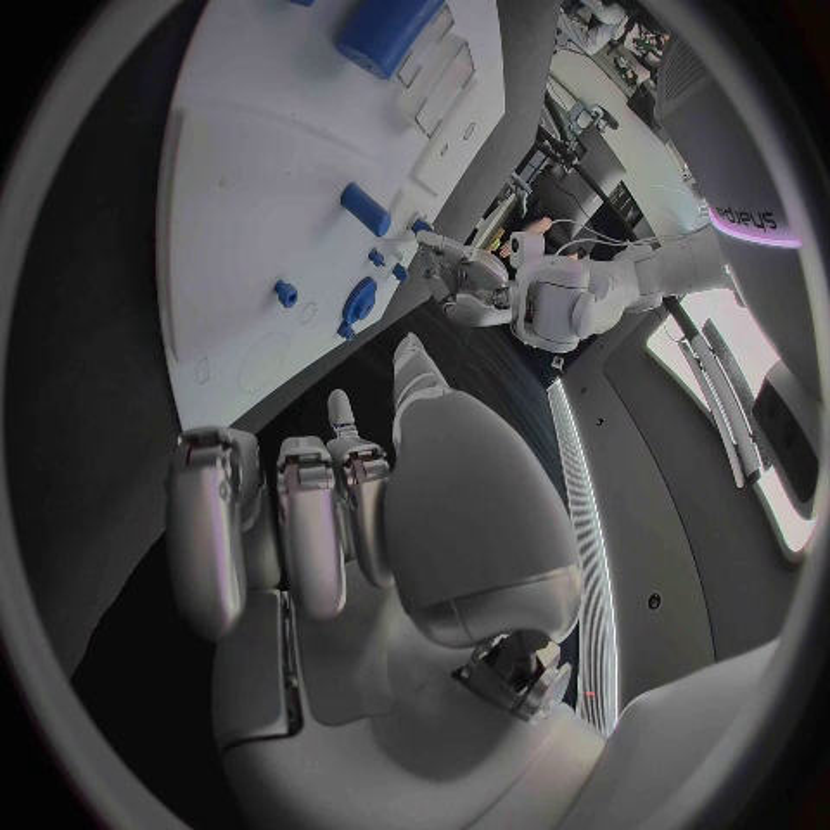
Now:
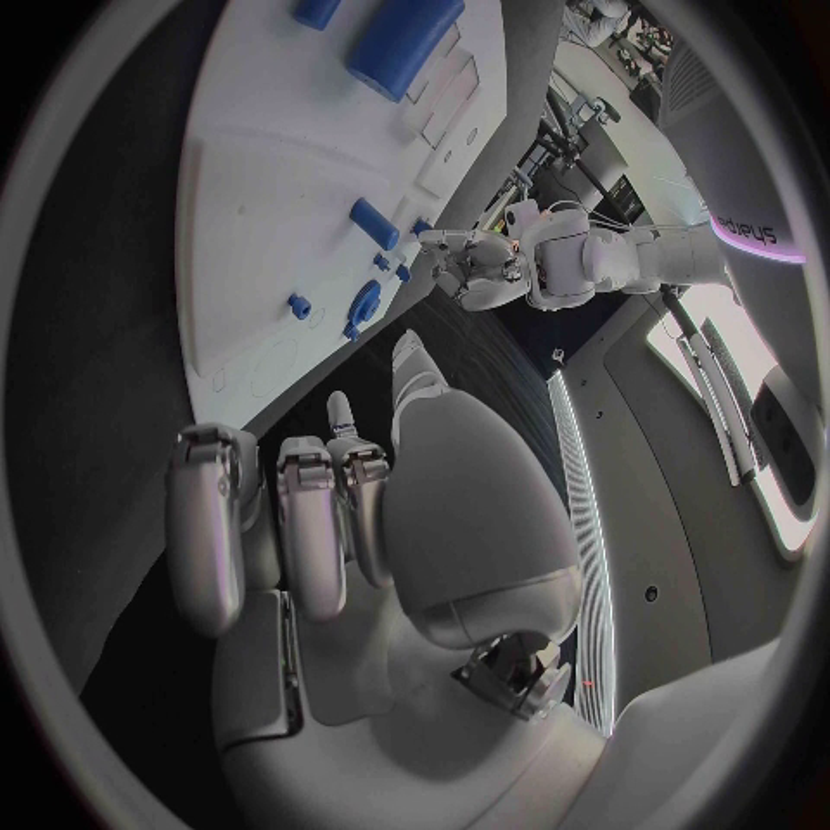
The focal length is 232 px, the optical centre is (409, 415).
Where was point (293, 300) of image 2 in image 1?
[279, 286]
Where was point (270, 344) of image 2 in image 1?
[258, 337]
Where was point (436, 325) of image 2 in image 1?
[435, 333]
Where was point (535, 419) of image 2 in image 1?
[535, 427]
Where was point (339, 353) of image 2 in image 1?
[334, 354]
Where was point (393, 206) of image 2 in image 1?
[388, 198]
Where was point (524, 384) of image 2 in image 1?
[524, 392]
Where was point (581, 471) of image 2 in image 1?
[582, 475]
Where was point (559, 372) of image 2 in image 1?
[559, 380]
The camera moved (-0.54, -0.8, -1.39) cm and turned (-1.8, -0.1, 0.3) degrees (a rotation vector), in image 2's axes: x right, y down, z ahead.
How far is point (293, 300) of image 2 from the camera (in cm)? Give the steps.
In image 1: (279, 286)
Lens distortion: too large to triangulate
Depth ~ 14.8 cm
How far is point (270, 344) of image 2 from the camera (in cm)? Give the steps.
In image 1: (258, 337)
Lens distortion: too large to triangulate
Depth ~ 18.1 cm
